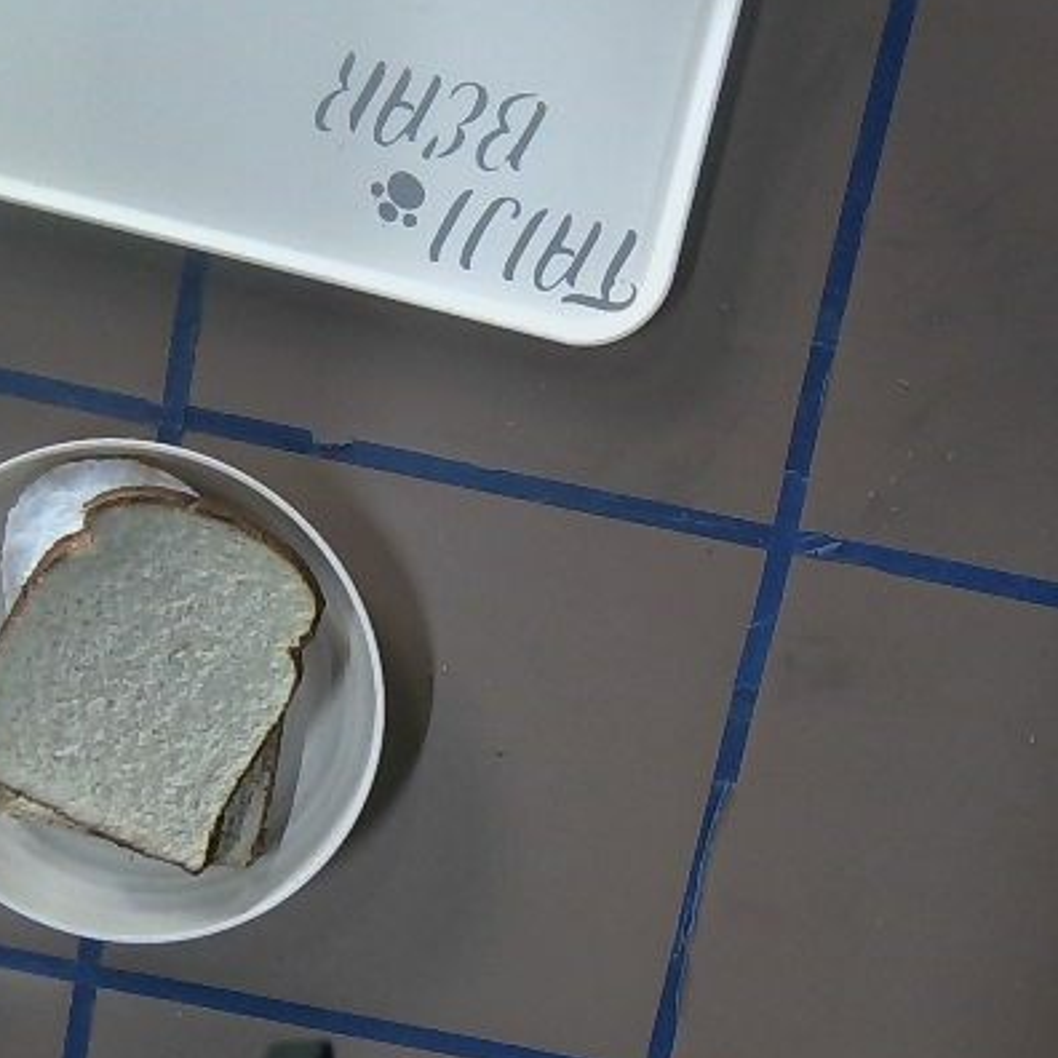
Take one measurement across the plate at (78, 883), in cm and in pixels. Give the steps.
Physical size ≈ 19.9 cm
Edge pixels: (126, 442), (126, 941)
Size in the image = 941 − 442 = 499 px
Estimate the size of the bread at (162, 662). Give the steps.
Physical size ≈ 13.4 cm
Edge pixels: (81, 825), (234, 519)
Size in the image = √((234 − 81)² + (825 − 519)²) = 342 px
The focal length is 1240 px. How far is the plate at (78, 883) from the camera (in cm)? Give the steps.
Distance from the camera = focal length × physical size ÷ size in the image = 1240 × 19.9 ÷ 499 = 49.5 cm
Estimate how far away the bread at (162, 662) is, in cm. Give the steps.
Distance from the camera = focal length × physical size ÷ size in the image = 1240 × 13.4 ÷ 342 = 48.6 cm
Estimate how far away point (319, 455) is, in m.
0.49
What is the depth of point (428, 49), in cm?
46.2
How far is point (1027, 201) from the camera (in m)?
0.47
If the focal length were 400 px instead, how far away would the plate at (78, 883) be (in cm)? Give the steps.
Distance from the camera = focal length × physical size ÷ size in the image = 400 × 19.9 ÷ 499 = 16.0 cm
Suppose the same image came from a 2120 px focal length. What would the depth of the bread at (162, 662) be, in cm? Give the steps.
Distance from the camera = focal length × physical size ÷ size in the image = 2120 × 13.4 ÷ 342 = 83.1 cm
